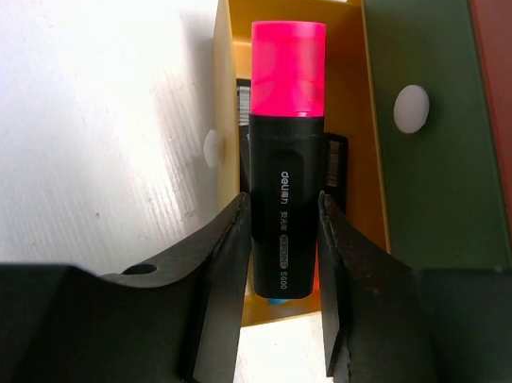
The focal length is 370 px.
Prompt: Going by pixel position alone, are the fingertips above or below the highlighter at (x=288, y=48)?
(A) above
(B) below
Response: B

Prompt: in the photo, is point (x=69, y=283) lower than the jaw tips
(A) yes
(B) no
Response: A

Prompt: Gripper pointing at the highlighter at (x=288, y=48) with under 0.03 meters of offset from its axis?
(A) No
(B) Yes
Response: A

